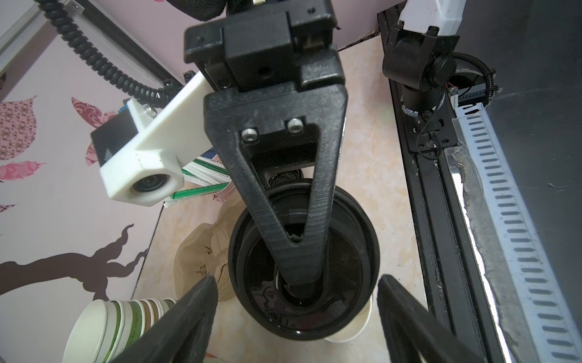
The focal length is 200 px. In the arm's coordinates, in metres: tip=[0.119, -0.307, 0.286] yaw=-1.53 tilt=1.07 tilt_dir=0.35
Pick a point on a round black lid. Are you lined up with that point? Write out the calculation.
Round black lid: at (350, 266)
Where the gripper would land if lowered straight down: (306, 291)
Error right in the image: about 0.023 m
Error up in the image: about 0.010 m
Image right, in the arm's axes = (cos(yaw), sin(yaw)) = (cos(-1.53), sin(-1.53)) = (0.041, -0.999)
Image up, in the arm's axes = (-sin(yaw), cos(yaw)) = (0.999, 0.041)
Move = error right * image right + error up * image up = 0.023 * (0.041, -0.999) + 0.010 * (0.999, 0.041) = (0.011, -0.023) m
New position = tip + move = (0.119, -0.307) + (0.011, -0.023) = (0.130, -0.330) m
Length of the move = sqrt(0.011^2 + (-0.023)^2) = 0.025 m
Lined up (within 0.02 m)? 0.025 >= 0.02, so no
